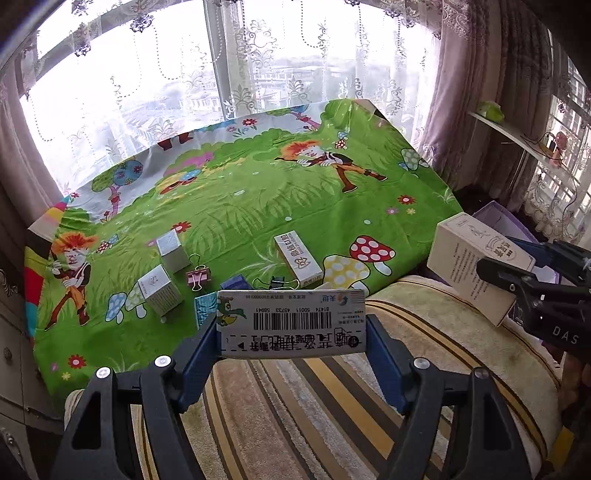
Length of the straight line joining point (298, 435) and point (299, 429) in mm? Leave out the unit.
5
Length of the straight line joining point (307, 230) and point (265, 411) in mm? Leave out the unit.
249
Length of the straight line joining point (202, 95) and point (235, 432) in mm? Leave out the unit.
791
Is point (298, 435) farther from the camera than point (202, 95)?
no
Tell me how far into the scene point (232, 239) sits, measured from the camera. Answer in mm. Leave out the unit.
328
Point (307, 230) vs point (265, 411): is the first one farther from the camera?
yes
